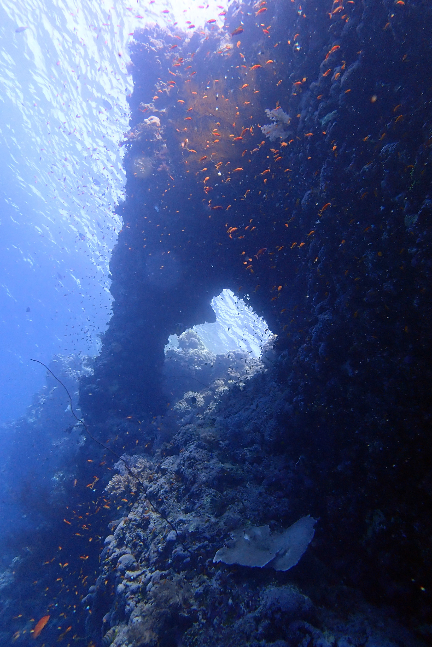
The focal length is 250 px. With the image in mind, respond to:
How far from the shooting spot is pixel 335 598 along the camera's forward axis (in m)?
3.76

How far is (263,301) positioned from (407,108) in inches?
261

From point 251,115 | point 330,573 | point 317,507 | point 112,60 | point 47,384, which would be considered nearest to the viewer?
point 330,573

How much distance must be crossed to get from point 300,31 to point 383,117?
4553mm

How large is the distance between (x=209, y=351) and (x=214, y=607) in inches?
710

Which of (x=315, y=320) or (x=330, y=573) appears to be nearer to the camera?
(x=330, y=573)

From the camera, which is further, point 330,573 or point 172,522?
point 172,522

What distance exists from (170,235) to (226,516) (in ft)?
32.7

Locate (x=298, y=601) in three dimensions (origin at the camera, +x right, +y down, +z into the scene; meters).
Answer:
(1.14, 3.81, 3.56)

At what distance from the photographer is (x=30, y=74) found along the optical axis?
1538 cm

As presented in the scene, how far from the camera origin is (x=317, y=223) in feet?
19.0

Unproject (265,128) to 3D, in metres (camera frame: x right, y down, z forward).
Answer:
(1.45, -5.73, 7.28)

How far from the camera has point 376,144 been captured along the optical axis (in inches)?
168

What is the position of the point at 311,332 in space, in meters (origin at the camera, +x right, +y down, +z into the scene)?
(2.20, 0.20, 5.76)

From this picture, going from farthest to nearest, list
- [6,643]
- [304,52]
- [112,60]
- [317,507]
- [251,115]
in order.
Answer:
[112,60], [6,643], [251,115], [304,52], [317,507]

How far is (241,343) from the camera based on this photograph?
48.0m

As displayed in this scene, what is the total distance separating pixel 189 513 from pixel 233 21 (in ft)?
51.0

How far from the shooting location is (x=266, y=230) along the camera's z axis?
344 inches

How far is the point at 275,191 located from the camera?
7.97m

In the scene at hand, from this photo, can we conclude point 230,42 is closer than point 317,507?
No

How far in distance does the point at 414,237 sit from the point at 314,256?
7.93ft

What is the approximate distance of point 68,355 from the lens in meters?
30.0

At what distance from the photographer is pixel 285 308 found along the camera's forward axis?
7.94 m
